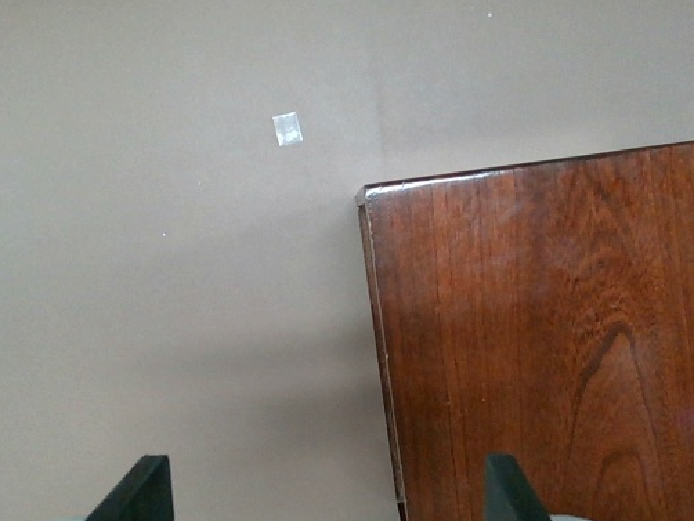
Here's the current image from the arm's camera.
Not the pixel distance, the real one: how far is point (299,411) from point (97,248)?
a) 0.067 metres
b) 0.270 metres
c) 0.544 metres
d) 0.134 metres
b

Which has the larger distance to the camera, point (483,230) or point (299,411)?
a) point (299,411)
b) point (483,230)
a

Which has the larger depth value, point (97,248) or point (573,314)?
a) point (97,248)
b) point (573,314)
a

